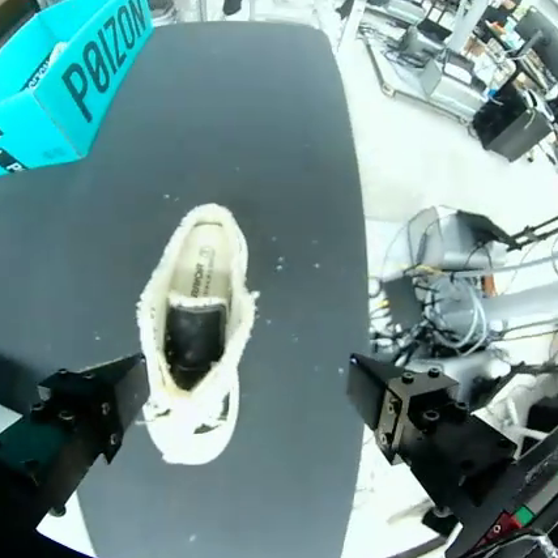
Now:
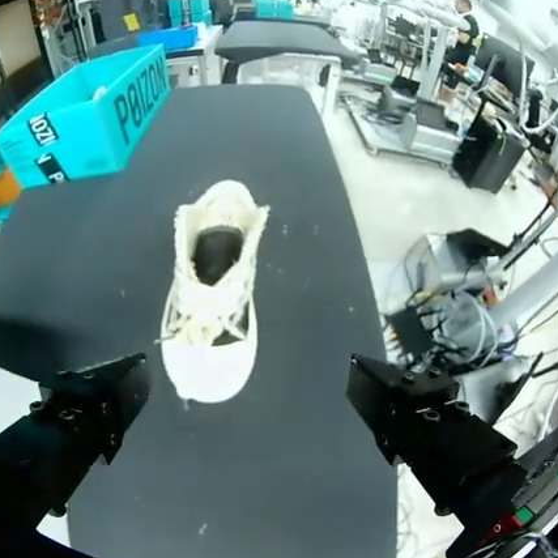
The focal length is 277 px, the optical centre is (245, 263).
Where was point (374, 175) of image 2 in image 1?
[387, 119]
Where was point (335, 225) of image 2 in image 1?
[341, 255]
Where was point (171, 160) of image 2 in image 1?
[144, 141]
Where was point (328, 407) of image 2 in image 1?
[299, 458]
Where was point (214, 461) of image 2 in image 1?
[196, 494]
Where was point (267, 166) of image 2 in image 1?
[265, 156]
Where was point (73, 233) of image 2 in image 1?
[37, 251]
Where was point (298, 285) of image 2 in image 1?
[286, 339]
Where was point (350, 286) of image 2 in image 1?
[344, 340]
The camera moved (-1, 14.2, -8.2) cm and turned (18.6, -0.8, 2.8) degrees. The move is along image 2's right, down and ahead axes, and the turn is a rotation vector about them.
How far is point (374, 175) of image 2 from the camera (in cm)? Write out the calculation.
Same point in image 1: (387, 119)
Lens distortion: too large to triangulate
Depth by eye ~ 159.6 cm
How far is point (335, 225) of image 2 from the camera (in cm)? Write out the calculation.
Same point in image 1: (341, 255)
Lens distortion: small
With the camera's turn undone = (341, 255) rotated by (-18.6, 0.8, -2.8) degrees = (351, 342)
Shift in y = 342 - 225 = 117 px
Pixels from centre = 342 - 263 = 79 px
Depth = (focal length * move down - pixels from centre * move ahead) / shift = (277 * 14.2 - 79 * (-8.2)) / 117 = (3933.4 - (-647.8)) / 117 = 4581.2 / 117 = 39.2 cm
